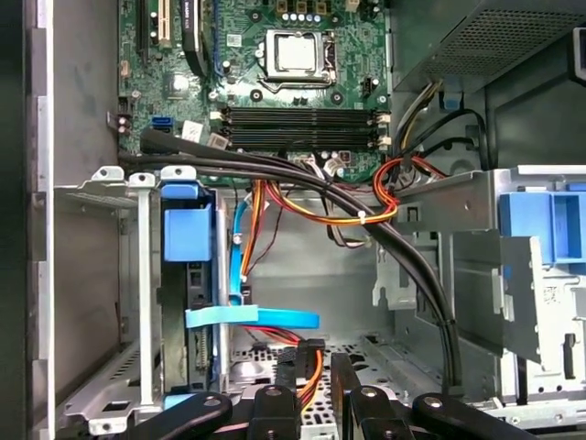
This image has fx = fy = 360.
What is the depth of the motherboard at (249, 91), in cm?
33.2
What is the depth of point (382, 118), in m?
0.327
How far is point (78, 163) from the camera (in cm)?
24.5
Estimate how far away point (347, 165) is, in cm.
33.9
